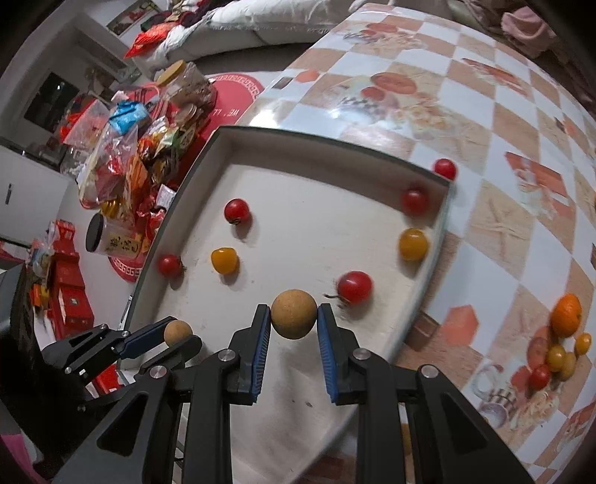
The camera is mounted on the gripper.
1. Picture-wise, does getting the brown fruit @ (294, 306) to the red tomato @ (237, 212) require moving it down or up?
up
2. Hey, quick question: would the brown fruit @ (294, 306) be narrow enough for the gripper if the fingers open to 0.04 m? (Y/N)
Y
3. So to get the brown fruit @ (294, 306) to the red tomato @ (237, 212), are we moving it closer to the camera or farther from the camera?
farther
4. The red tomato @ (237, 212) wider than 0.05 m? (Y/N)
N
